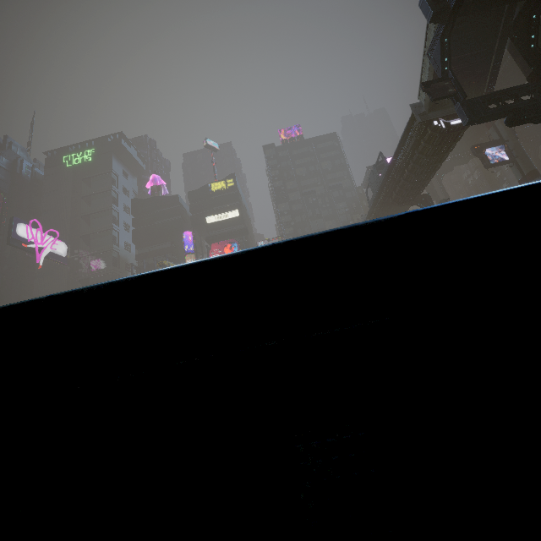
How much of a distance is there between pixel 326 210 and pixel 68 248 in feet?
213

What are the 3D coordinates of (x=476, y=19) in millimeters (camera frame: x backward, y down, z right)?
(-17781, -16475, 13530)

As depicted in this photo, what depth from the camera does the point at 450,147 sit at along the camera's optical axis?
23391mm

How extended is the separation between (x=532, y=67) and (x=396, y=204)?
15.7 meters

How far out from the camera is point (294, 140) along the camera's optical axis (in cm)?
6750

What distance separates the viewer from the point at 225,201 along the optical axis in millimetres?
62500

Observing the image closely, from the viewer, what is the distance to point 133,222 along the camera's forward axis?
63750 millimetres

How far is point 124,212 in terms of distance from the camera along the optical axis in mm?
76562

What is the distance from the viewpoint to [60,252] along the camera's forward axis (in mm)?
66438

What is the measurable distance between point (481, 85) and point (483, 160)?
15200mm

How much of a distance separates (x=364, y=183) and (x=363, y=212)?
27.4ft

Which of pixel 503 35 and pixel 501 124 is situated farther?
pixel 501 124

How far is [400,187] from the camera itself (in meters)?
29.1

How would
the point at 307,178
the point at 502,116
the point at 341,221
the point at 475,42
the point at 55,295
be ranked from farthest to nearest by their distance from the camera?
the point at 307,178, the point at 341,221, the point at 475,42, the point at 502,116, the point at 55,295

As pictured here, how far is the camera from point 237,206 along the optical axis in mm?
61469

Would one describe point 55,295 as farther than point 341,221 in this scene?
No

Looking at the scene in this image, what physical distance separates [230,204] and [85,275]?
39592 millimetres

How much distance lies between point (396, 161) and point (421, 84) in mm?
10239

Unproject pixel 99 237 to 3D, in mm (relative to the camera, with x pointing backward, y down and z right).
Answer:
(-69750, -8392, -44139)

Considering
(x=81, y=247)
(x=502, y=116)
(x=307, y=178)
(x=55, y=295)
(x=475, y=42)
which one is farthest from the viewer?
(x=81, y=247)

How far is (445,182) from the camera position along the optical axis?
71.9 m

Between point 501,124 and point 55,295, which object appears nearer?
point 55,295

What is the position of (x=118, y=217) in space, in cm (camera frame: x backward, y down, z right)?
(-7319, -1429, -4105)
